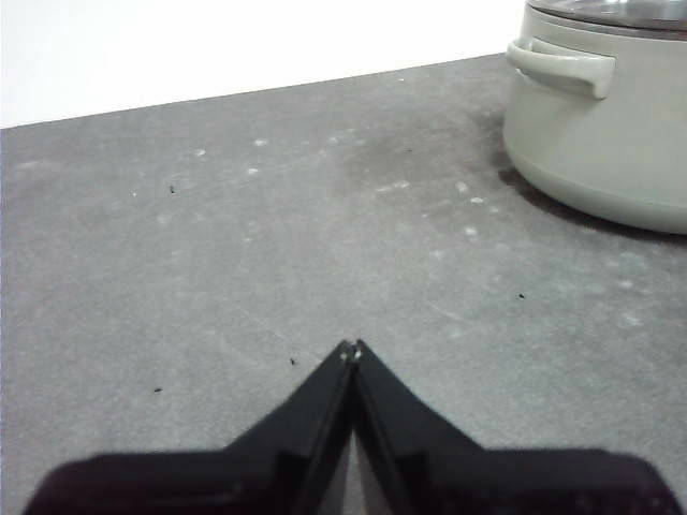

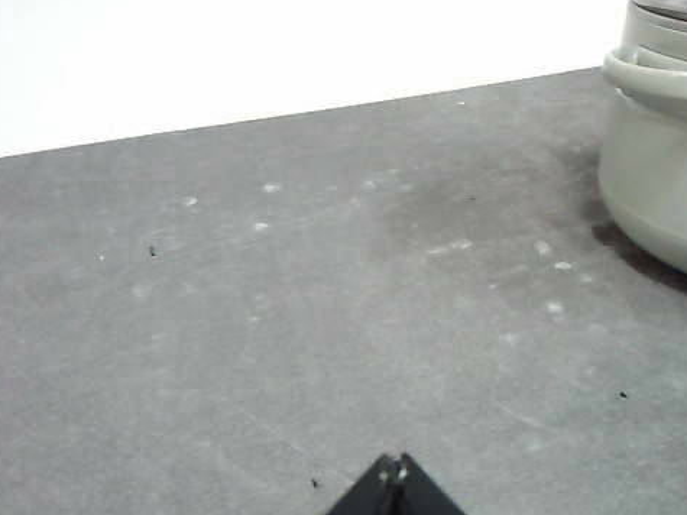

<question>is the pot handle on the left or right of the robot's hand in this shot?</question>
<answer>Right</answer>
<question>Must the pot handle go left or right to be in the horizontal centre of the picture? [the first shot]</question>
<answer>Left</answer>
